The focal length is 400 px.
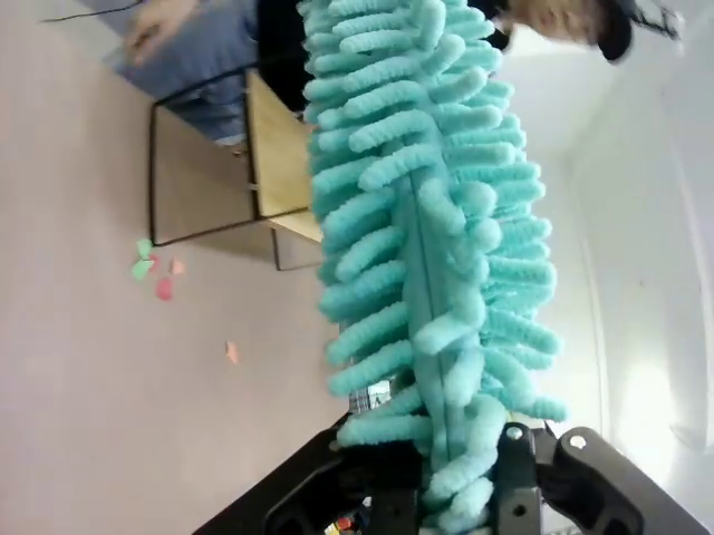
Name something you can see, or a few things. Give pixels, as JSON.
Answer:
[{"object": "duster", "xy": [424, 224]}, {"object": "shelf", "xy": [273, 155]}]

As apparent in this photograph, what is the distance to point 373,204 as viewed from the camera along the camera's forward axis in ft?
0.360

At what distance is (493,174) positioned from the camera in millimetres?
108
